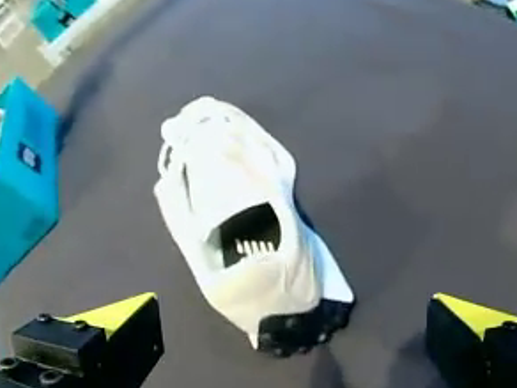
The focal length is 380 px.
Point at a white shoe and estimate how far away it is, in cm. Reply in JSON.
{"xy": [261, 266], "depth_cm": 20.7}
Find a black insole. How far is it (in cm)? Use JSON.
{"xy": [254, 225], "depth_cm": 29.1}
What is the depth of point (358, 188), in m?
0.343
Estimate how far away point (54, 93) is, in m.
0.805
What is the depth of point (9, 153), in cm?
46.5
